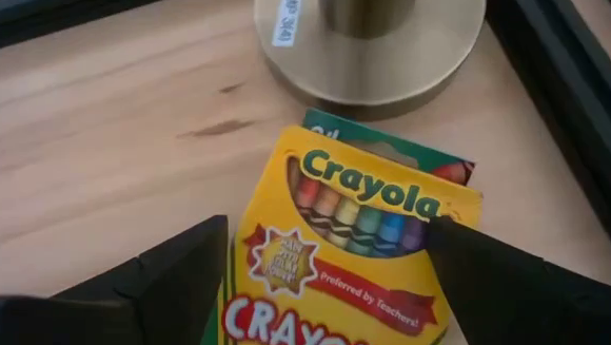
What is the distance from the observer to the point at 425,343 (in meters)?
0.10

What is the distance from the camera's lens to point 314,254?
0.357 ft

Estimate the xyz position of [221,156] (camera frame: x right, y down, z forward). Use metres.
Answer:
(-0.037, -0.007, 0.150)

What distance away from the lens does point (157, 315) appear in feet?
0.21

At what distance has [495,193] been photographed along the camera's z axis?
0.448 feet

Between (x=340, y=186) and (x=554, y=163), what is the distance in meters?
0.09

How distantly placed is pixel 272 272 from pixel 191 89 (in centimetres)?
9.7

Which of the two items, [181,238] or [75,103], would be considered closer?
[181,238]

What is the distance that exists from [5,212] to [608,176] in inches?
9.76

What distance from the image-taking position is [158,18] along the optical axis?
17.2cm

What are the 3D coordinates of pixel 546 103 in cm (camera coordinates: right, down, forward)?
(10.0, -2.8, 14.2)

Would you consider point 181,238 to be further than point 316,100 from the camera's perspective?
No

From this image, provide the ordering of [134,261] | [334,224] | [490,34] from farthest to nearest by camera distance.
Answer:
[490,34]
[334,224]
[134,261]

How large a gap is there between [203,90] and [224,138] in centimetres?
2.7

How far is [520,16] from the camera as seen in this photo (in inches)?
5.53

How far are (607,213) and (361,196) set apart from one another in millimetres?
96

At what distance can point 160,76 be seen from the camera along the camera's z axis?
163 mm

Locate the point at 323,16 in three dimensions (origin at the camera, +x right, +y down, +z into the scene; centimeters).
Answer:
(0.7, -6.2, 13.6)

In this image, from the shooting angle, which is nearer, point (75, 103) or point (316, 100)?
point (316, 100)

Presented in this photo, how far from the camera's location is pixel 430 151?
121 mm

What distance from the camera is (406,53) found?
0.13 metres

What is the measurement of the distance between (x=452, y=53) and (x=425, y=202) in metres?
0.06

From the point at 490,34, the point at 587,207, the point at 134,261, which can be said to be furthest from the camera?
the point at 490,34
